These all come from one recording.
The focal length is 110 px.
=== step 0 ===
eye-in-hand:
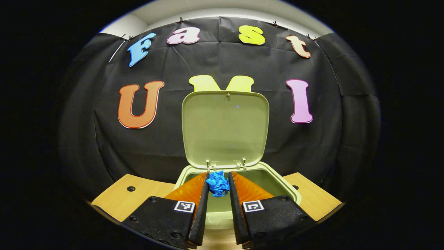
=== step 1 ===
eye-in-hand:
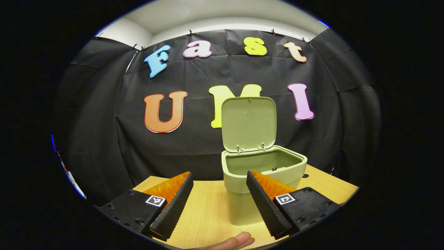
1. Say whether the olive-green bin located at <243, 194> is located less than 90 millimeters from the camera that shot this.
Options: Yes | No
No
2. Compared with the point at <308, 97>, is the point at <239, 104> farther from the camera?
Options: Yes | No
No
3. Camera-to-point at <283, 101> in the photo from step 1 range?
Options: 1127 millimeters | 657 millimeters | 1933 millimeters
657 millimeters
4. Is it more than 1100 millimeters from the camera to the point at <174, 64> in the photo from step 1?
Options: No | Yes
No
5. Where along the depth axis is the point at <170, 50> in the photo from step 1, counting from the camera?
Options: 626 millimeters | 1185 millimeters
626 millimeters
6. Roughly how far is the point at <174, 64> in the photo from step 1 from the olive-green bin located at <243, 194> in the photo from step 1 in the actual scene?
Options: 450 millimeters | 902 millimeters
902 millimeters
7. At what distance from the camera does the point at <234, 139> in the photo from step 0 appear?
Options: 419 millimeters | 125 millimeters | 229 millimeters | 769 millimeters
229 millimeters
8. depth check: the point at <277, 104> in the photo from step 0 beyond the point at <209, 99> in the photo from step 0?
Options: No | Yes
Yes
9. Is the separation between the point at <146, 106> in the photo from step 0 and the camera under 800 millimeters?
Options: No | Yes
Yes
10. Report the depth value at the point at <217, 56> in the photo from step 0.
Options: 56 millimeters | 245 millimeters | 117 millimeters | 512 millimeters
512 millimeters
